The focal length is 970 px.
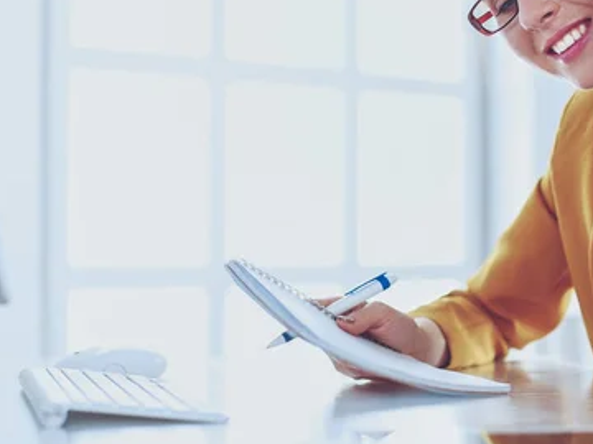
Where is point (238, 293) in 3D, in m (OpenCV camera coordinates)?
(-0.15, 0.18, 2.42)

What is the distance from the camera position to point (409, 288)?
108 inches

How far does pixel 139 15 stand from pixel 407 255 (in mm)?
1007

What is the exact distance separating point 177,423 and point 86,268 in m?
1.48

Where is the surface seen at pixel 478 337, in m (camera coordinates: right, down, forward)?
(0.23, 0.15, 1.24)

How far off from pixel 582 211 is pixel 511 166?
1.56 m

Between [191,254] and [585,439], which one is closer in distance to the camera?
[585,439]

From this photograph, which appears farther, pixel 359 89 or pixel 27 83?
pixel 359 89

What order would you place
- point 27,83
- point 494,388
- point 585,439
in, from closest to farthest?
1. point 585,439
2. point 494,388
3. point 27,83

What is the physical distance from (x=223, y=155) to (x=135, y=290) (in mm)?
394

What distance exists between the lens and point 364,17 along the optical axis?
2.65m

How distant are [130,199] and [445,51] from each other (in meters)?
1.09

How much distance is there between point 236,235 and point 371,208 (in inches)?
17.3

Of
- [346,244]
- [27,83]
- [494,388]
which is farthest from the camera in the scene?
[346,244]

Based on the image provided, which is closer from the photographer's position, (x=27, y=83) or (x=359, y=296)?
(x=359, y=296)

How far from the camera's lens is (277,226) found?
2.50 meters

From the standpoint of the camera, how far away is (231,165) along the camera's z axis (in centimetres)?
242

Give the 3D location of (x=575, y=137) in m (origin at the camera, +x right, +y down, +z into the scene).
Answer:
(0.37, -0.11, 1.27)

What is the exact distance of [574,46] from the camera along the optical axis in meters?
1.18

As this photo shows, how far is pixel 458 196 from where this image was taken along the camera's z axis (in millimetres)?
2817

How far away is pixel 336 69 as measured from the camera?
2603 mm

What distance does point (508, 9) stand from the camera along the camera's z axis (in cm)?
119

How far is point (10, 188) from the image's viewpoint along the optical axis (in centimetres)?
199
